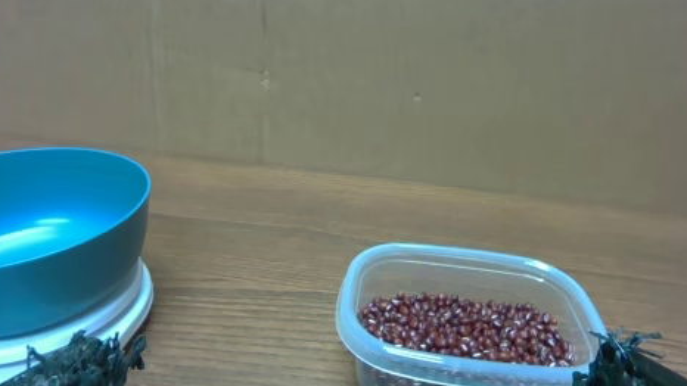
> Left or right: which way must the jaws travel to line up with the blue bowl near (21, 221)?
I'm going with left.
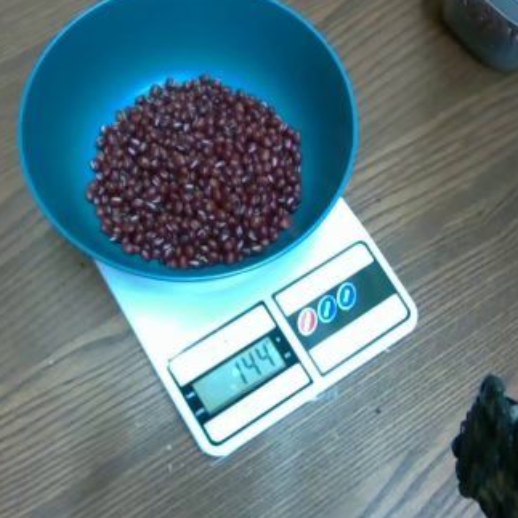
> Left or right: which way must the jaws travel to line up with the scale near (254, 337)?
I'm going with right.
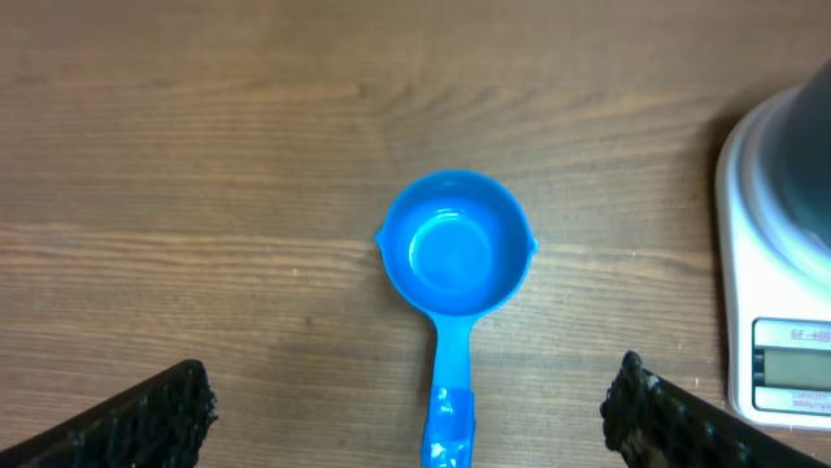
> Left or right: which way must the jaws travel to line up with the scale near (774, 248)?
I'm going with right.
